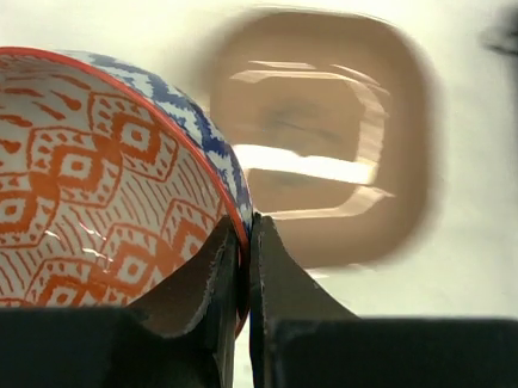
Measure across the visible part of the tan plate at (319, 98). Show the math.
Physical span ≈ 15.9 cm
Edge pixels: (307, 12), (341, 265)
Apparent span = √((341 - 307)² + (265 - 12)²) = 255 px
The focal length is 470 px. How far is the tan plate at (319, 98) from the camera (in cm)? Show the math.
Distance from the camera = focal length · physical span / apparent span = 470 · 15.9 / 255 = 29.3 cm
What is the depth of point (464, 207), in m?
0.341
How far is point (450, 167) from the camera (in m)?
0.339
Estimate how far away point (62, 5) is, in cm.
26.2
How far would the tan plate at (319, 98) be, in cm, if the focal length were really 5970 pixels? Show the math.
Distance from the camera = focal length · physical span / apparent span = 5970 · 15.9 / 255 = 372.2 cm
